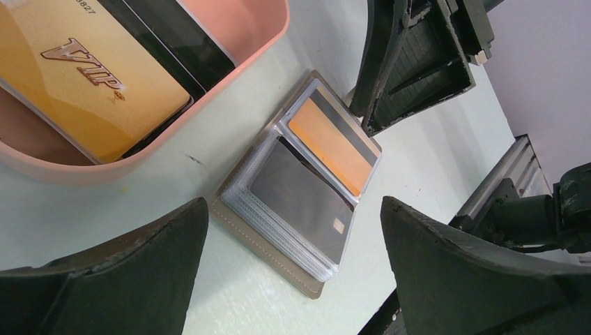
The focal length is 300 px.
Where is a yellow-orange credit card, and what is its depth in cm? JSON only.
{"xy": [81, 72], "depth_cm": 13.1}
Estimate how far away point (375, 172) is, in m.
0.292
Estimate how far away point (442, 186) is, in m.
0.364
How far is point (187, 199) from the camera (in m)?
0.177
